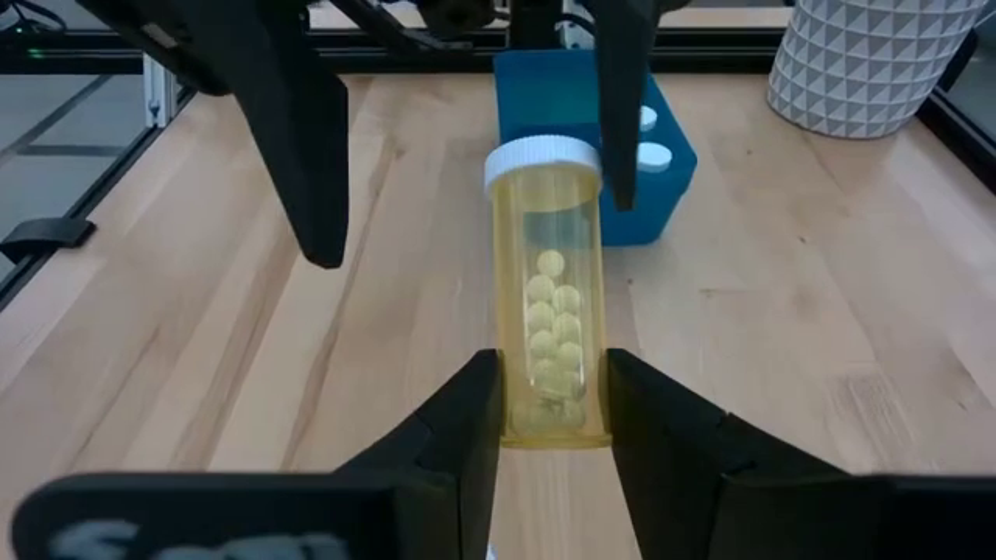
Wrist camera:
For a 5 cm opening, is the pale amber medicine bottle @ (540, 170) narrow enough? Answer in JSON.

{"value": true}

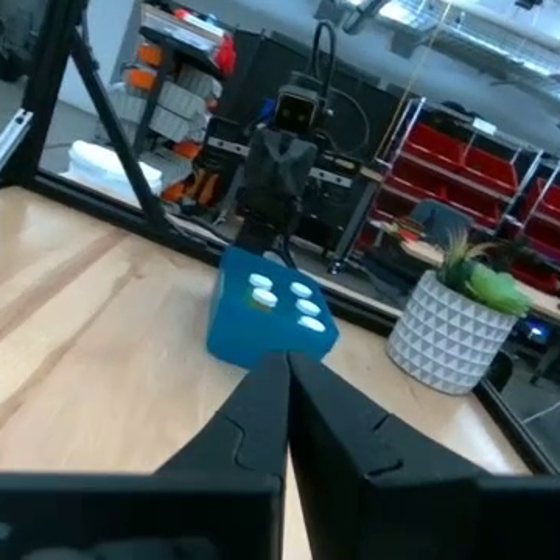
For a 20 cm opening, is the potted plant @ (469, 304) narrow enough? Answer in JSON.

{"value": true}

